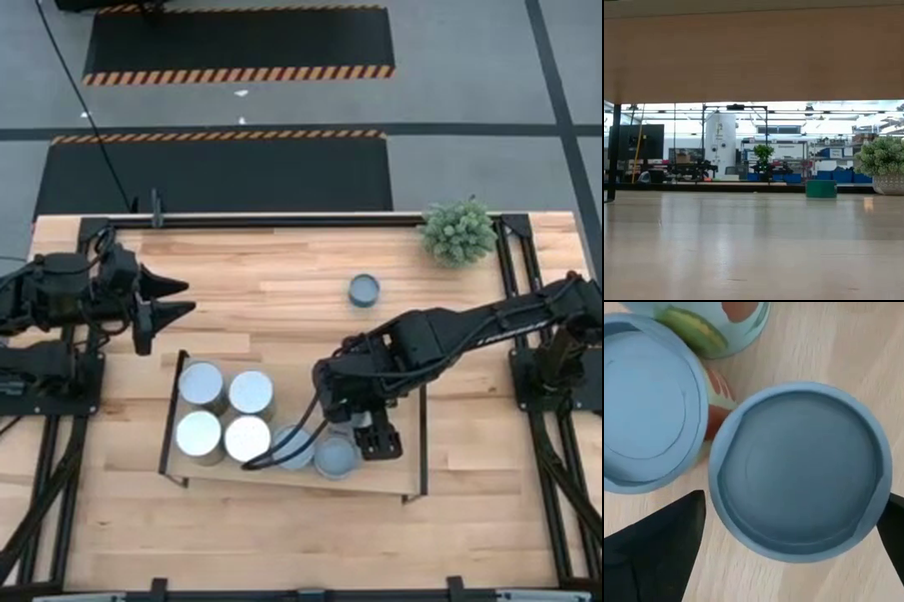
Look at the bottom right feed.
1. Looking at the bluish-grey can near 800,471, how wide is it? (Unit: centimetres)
6.3
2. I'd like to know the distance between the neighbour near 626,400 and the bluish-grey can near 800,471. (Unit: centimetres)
7.2
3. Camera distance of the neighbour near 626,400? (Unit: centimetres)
10.4
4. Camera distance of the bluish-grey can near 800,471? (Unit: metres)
0.097
